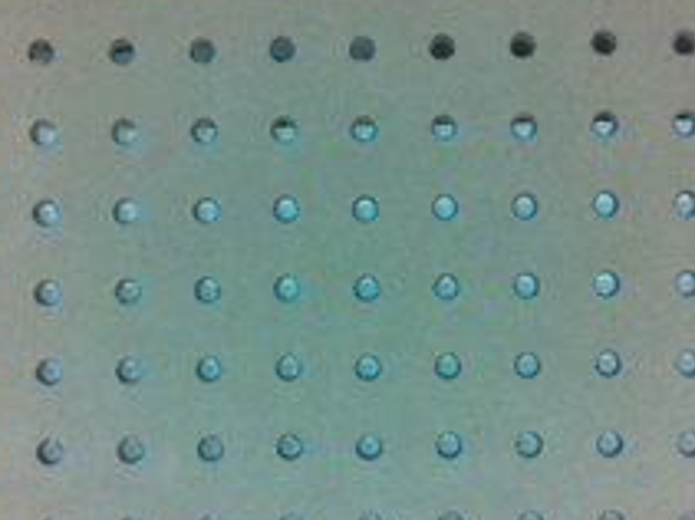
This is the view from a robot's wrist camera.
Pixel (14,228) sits 12.4 inches from the camera.
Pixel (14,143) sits 12.4 inches from the camera.
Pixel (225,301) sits 12.4 inches from the camera.
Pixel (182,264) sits 12.4 inches from the camera.
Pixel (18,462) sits 12.3 inches from the camera.
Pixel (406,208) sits 12.5 inches from the camera.
